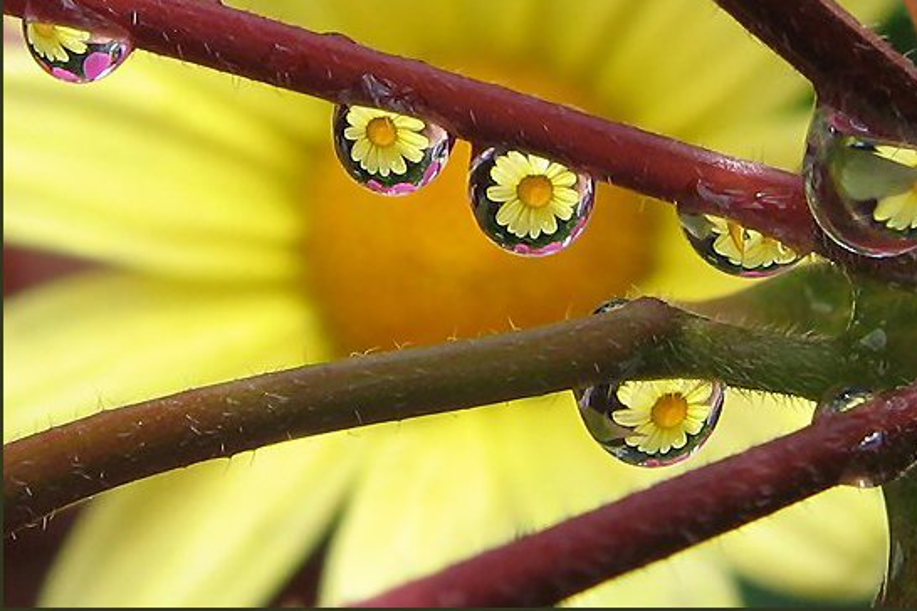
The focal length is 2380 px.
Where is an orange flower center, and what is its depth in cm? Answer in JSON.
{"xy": [454, 257], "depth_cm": 10.7}
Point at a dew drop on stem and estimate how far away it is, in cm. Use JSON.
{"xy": [652, 418], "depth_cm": 6.8}
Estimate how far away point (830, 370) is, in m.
0.07
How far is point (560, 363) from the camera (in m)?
0.06
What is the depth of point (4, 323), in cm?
11.6
